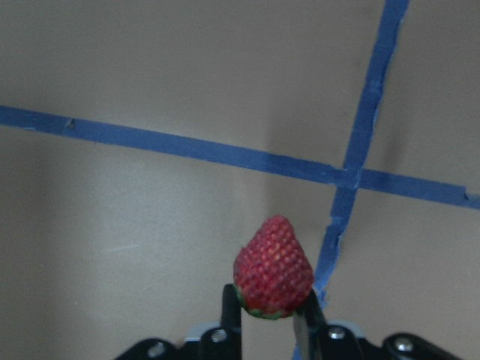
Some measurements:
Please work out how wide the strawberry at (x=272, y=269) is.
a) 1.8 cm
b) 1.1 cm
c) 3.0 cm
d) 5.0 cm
c
